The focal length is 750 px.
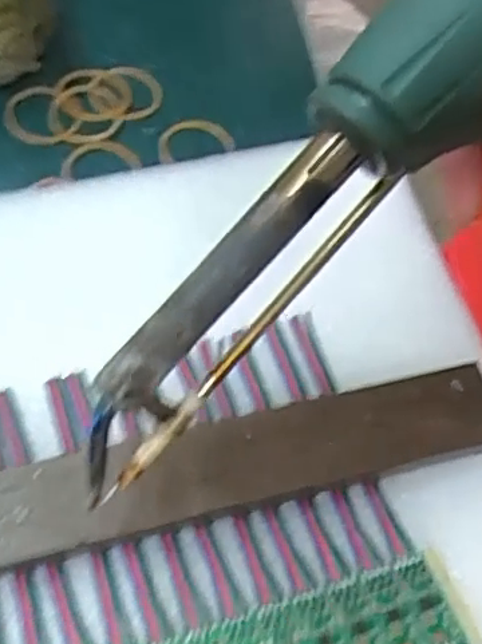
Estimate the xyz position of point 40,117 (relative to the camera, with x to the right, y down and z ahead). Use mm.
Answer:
(-90, -91, 334)

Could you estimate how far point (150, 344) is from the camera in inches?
7.01

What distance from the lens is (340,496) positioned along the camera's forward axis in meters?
0.253

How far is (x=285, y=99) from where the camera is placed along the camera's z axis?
0.445m

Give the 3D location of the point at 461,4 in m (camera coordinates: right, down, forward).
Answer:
(0.046, -0.067, 0.165)

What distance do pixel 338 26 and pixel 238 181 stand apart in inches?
17.14

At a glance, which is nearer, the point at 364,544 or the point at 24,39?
the point at 364,544

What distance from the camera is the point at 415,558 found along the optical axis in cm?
24.6

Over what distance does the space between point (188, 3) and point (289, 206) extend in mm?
274

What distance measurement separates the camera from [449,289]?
0.938 feet

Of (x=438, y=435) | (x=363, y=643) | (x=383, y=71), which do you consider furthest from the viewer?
(x=438, y=435)

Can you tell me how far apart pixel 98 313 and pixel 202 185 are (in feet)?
0.225

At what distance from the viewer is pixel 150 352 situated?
0.583 feet

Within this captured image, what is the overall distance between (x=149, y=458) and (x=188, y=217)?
143mm

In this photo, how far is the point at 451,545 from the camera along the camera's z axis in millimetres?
250

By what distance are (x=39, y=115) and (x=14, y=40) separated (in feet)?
0.109

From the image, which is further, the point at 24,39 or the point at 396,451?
the point at 24,39

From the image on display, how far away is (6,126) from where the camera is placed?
33.4cm

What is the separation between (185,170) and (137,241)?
35 millimetres

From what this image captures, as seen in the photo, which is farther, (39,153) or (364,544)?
(39,153)

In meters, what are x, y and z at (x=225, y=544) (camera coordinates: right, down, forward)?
(-0.005, 0.073, 0.240)

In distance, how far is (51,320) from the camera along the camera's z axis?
0.301 metres

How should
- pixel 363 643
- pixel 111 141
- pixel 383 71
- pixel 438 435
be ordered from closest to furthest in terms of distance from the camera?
1. pixel 383 71
2. pixel 363 643
3. pixel 438 435
4. pixel 111 141
